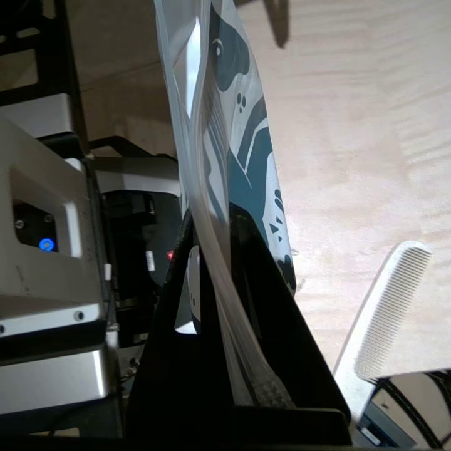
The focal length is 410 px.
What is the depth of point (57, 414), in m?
0.438
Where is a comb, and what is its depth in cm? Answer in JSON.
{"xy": [388, 301], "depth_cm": 27.6}
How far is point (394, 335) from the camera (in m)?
0.273
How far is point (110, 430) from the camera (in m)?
0.431
